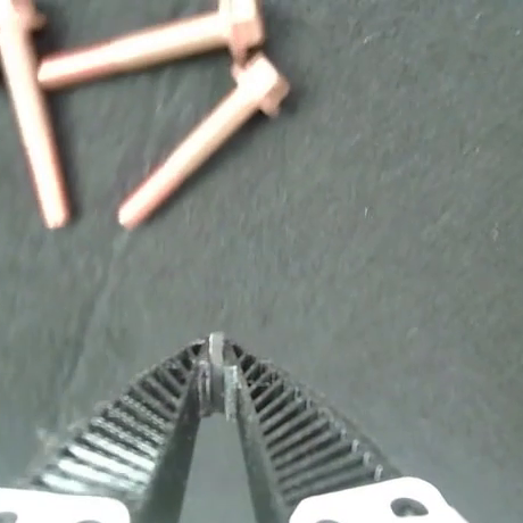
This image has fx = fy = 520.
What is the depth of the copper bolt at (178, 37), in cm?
16.2
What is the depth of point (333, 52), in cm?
15.9
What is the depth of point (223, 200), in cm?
17.5
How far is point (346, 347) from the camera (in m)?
0.198
